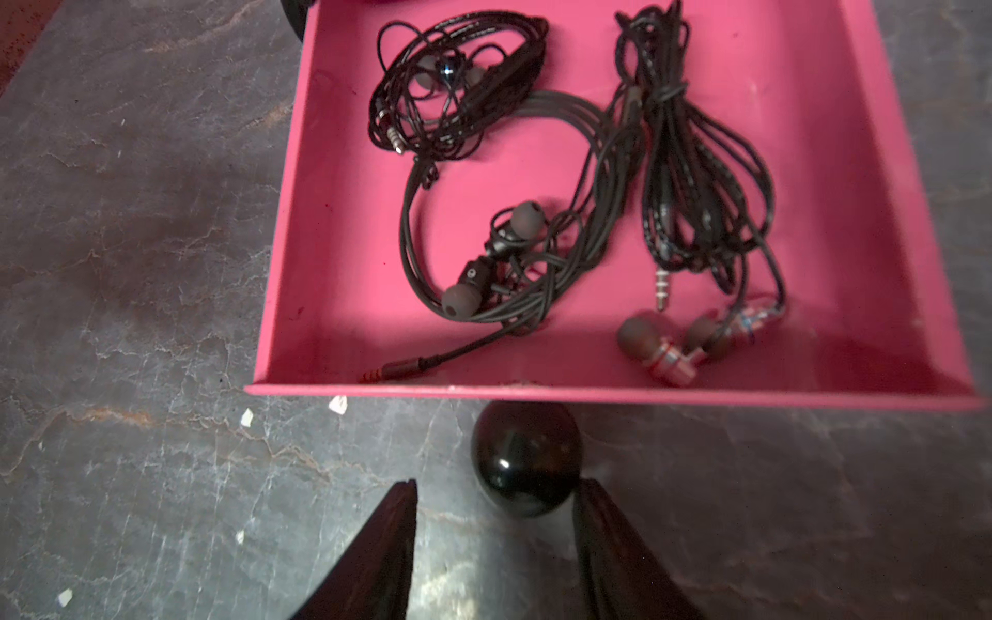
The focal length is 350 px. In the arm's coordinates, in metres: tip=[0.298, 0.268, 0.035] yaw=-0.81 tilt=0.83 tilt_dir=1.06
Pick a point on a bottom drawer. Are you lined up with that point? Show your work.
Bottom drawer: pixel (344, 241)
Spot straight below the gripper: (490, 501)
Gap right in the picture ≈ -0.065 m
Gap up in the picture ≈ 0.085 m
Picture right, in the arm's axes = (cos(yaw), sin(yaw)) = (cos(-0.81), sin(-0.81)) = (0.689, -0.724)
Picture up, in the arm's axes = (-sin(yaw), cos(yaw)) = (0.724, 0.689)
Move = gap right × picture right + gap up × picture up = -0.065 × (0.689, -0.724) + 0.085 × (0.724, 0.689) = (0.017, 0.106) m
New position = tip + move = (0.298, 0.268) + (0.017, 0.106) = (0.315, 0.374) m
Length of the move = √(0.017² + 0.106²) = 0.107 m
Lined up (within 0.02 m)? 0.107 ≥ 0.02, so no
